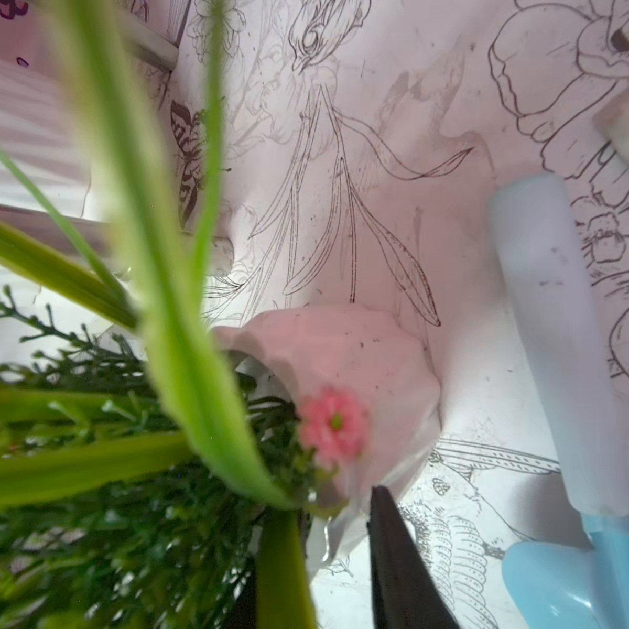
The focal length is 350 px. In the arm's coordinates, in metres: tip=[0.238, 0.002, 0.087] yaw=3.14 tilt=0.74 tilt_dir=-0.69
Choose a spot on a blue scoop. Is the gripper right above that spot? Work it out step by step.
Blue scoop: pixel (601, 586)
Where the gripper would land: (336, 510)
Offset right in the picture: about 0.059 m
Offset up in the picture: about -0.029 m
Picture right, in the arm's axes = (cos(yaw), sin(yaw)) = (cos(3.14), sin(3.14)) = (-1.000, 0.002)
Picture up, in the arm's axes = (-sin(yaw), cos(yaw)) = (-0.002, -1.000)
Move = offset right * picture right + offset up * picture up = 0.059 * (-1.000, 0.002) + (-0.029) * (-0.002, -1.000) = (-0.059, 0.029) m
Target = tip + move = (0.238, 0.002) + (-0.059, 0.029) = (0.179, 0.031) m
Length of the move = sqrt((-0.059)^2 + 0.029^2) = 0.066 m
Lined up (within 0.02 m)? 0.066 >= 0.02, so no
